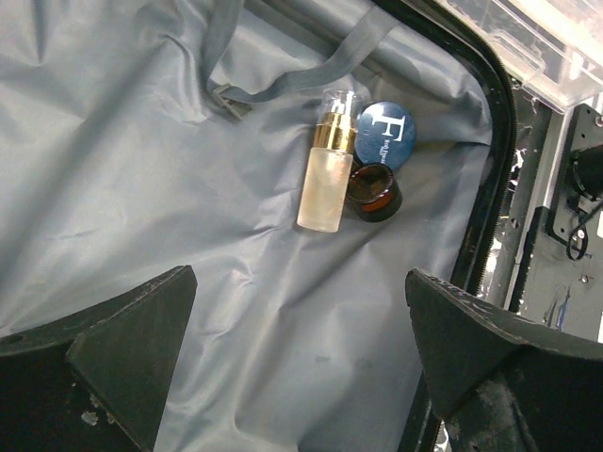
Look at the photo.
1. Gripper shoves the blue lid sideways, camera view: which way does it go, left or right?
Right
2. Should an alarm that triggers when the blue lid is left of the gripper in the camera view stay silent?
Yes
